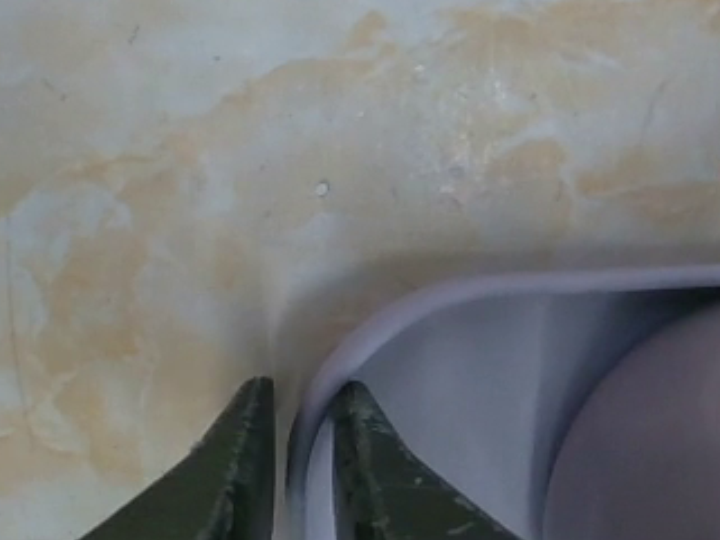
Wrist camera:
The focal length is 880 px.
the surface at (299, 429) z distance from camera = 15cm
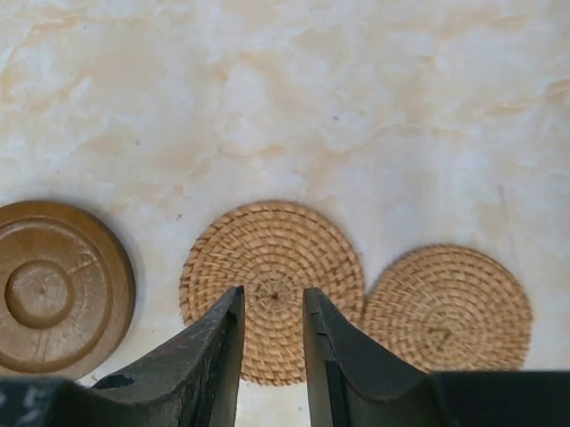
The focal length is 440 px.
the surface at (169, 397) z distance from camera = 6cm
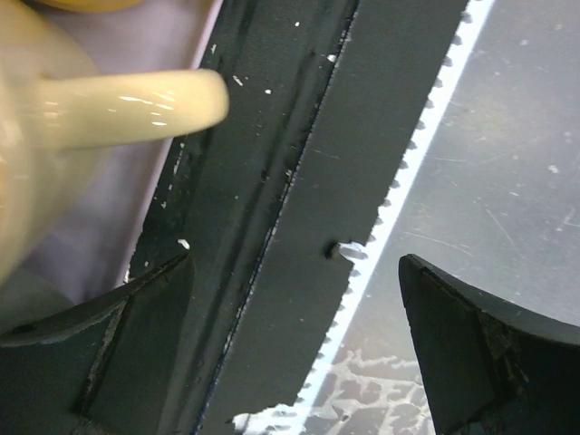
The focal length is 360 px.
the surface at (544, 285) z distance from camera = 25cm
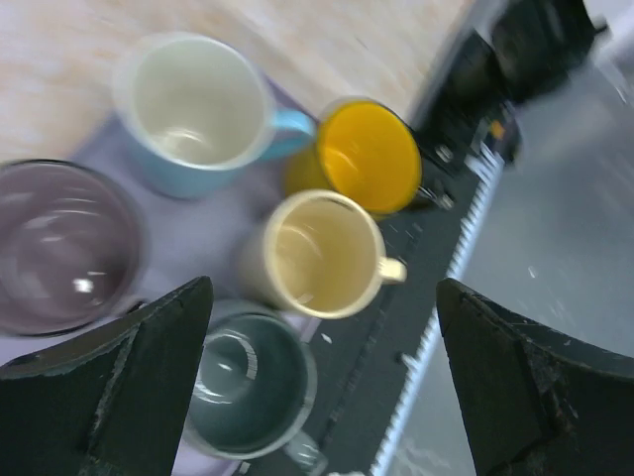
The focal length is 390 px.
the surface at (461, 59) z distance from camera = 43cm
